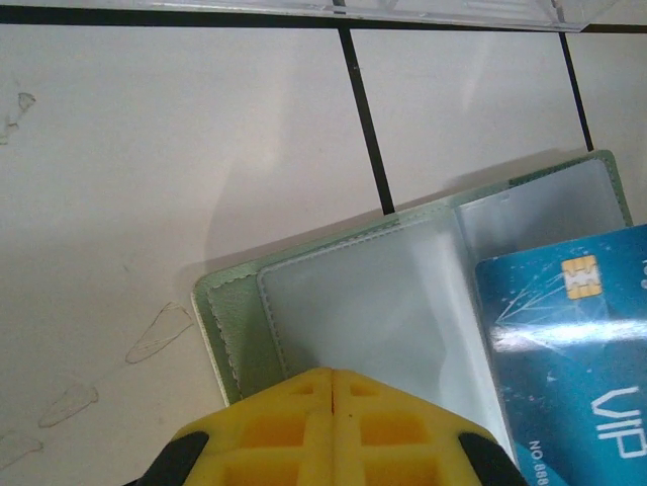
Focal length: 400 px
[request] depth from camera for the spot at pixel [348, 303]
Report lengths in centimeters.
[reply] 10.0 centimeters
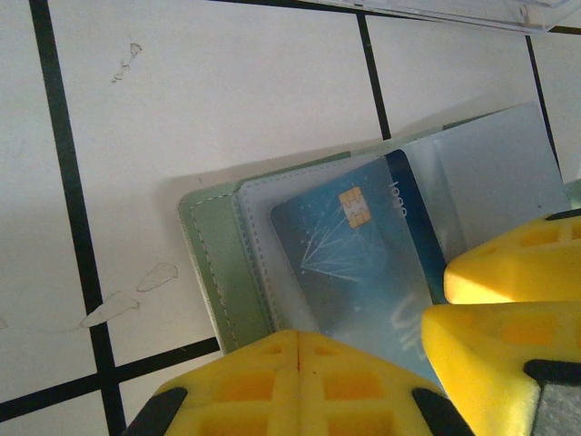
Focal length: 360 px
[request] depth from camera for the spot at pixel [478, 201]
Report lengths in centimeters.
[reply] 13.4 centimeters
